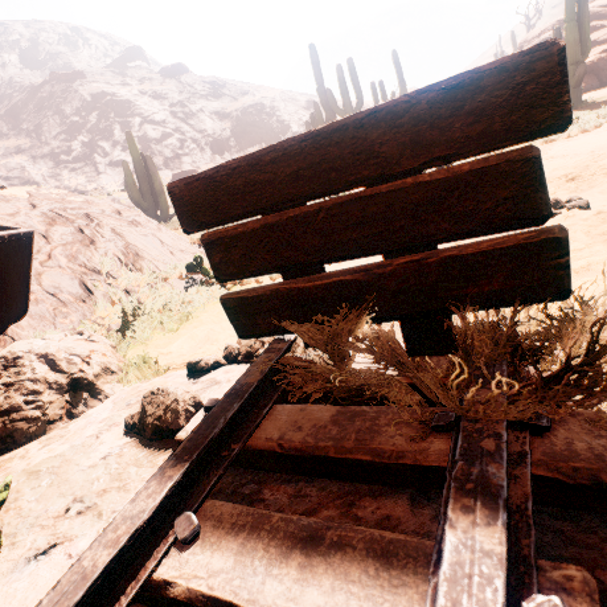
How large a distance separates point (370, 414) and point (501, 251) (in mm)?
559

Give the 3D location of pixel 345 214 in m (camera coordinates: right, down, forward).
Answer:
(0.12, -0.27, 1.29)

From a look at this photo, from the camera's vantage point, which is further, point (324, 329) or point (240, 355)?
point (240, 355)

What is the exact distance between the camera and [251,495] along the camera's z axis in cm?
128

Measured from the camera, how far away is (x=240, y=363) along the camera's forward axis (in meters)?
2.43

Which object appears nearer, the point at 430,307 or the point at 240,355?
the point at 430,307

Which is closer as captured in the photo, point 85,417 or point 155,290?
point 85,417

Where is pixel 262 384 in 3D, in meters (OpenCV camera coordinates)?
(-0.15, 0.28, 1.45)

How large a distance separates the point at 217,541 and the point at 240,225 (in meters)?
0.95

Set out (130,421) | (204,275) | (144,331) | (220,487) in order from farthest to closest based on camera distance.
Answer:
1. (204,275)
2. (144,331)
3. (130,421)
4. (220,487)

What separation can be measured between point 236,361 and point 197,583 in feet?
5.42

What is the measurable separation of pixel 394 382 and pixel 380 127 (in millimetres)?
667

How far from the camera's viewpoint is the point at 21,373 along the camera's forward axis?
2099 mm

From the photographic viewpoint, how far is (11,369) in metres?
2.10

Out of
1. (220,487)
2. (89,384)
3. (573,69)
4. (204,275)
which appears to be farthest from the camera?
(573,69)

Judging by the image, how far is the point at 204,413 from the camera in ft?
4.85

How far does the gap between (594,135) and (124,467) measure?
9.45 metres

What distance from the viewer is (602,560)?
90cm

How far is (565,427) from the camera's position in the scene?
995mm

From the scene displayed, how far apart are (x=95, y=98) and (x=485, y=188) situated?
61597 mm

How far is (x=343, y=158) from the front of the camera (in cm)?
122

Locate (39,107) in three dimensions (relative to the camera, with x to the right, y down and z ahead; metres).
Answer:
(-35.17, -26.03, 52.90)

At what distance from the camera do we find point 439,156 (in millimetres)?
1130
